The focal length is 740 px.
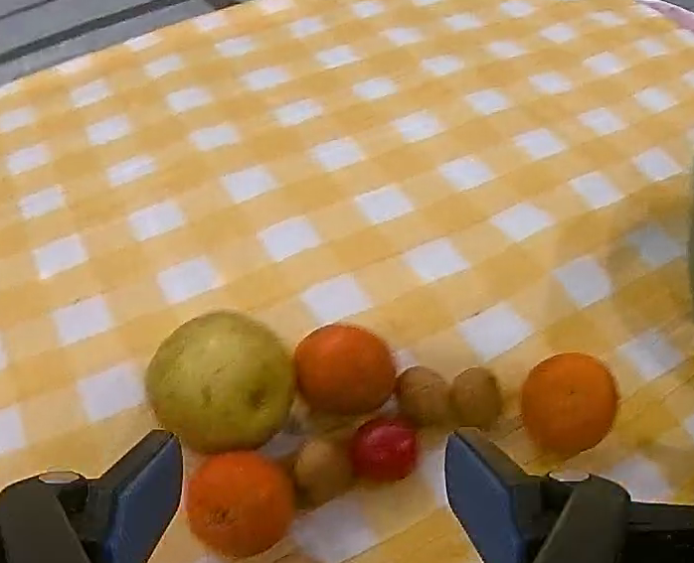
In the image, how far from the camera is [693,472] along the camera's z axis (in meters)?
0.316

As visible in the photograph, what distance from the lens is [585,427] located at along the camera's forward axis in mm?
311

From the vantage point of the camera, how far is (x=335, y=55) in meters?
0.568

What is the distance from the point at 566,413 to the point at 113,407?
212mm

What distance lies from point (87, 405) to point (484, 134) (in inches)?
12.20

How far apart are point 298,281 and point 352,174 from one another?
3.83 inches

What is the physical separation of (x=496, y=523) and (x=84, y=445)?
0.855ft

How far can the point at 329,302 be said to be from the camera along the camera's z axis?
391 mm

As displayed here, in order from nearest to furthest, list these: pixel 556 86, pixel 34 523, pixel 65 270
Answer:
pixel 34 523
pixel 65 270
pixel 556 86

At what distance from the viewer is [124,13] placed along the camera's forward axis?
154.1cm

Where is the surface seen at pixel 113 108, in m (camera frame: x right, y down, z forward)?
(-0.173, -0.129, 0.524)

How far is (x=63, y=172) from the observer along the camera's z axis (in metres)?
0.474

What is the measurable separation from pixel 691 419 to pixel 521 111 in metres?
0.262

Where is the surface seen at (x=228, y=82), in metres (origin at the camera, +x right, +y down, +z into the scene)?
(-0.089, -0.150, 0.543)

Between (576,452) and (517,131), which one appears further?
(517,131)

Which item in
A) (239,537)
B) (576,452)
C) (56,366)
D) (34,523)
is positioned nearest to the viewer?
(34,523)

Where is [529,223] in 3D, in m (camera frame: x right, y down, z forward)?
(0.108, -0.034, 0.431)

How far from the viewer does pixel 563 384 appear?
1.029 feet

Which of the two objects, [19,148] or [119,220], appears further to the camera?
[19,148]

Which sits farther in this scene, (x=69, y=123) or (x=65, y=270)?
(x=69, y=123)

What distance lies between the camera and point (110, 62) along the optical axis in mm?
571

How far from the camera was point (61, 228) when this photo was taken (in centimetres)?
43.7

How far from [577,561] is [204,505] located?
21.8 centimetres
